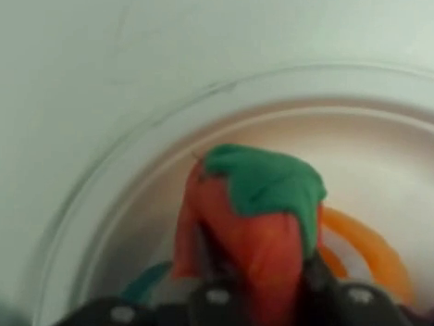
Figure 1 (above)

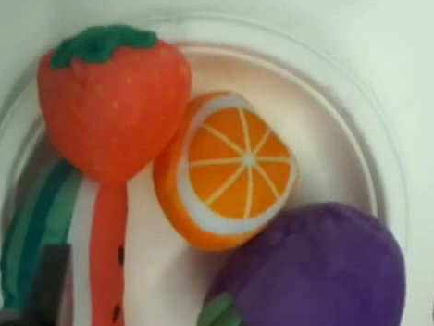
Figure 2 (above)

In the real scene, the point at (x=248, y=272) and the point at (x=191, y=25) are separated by 10 centimetres, point to point.
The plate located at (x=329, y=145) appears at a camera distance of 29 centimetres.
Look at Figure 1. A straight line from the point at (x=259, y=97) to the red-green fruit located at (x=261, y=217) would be 8 centimetres long.
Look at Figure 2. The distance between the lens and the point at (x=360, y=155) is 29 centimetres.
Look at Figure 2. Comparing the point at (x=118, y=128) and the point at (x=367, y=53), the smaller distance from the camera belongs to the point at (x=118, y=128).
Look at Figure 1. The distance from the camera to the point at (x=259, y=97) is 22 centimetres.
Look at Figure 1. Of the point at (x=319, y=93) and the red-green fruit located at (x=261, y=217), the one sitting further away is the point at (x=319, y=93).
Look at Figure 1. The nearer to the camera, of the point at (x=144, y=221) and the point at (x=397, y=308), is the point at (x=397, y=308).
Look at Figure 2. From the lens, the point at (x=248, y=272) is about 25 centimetres away.
